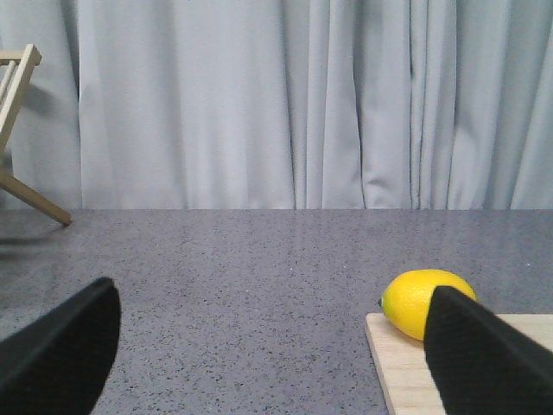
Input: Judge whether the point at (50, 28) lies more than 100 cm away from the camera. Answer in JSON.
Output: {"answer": false}
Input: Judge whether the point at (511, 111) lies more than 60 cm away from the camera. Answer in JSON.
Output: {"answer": true}
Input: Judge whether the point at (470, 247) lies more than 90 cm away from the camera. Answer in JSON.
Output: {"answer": false}
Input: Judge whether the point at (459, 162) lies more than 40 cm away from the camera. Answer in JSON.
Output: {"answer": true}
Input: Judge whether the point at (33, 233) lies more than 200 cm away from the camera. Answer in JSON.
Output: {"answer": false}
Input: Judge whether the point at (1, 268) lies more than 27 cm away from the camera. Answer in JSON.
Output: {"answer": true}
